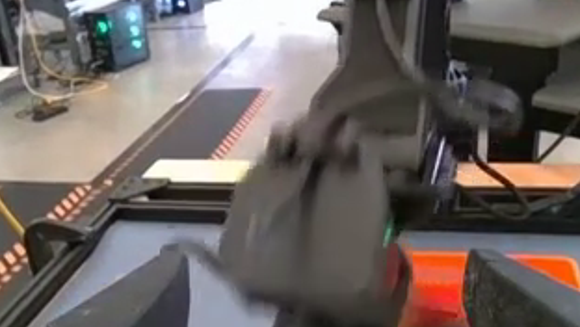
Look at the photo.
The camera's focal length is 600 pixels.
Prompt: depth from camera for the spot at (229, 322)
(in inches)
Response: About 21 in.

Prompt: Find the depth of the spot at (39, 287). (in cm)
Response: Close to 58 cm.

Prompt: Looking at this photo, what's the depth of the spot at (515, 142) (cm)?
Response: It's roughly 87 cm from the lens.

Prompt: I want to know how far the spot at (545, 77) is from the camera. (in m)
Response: It's 0.83 m away.

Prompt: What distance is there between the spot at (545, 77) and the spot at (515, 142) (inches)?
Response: Approximately 4 in.

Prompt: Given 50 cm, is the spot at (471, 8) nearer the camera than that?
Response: No.

